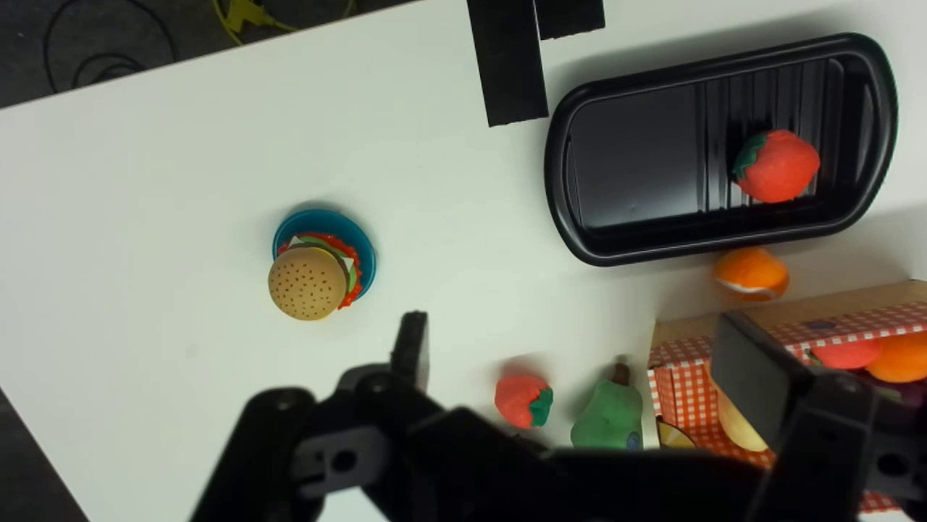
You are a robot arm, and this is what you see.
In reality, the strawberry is 2.3 in wide.
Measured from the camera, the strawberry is 15.3 in away.
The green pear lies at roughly 19.7 in from the camera.
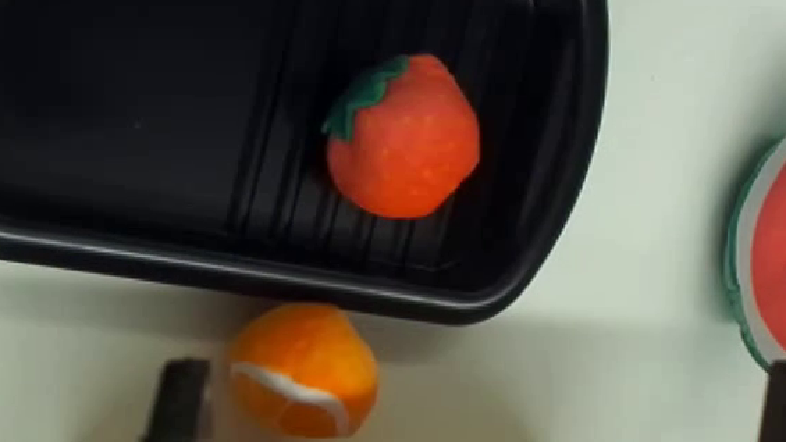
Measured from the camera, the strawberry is 13.5 in away.
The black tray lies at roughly 13.6 in from the camera.
